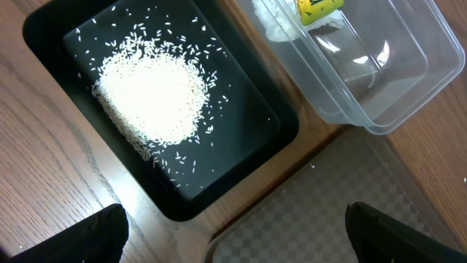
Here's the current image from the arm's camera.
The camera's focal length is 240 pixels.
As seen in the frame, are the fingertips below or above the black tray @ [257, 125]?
below
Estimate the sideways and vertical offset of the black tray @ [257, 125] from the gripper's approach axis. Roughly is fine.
right 1 inch, then down 2 inches
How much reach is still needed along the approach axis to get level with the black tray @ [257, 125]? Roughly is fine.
~8 inches
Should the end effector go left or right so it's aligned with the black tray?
right
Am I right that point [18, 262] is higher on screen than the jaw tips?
no
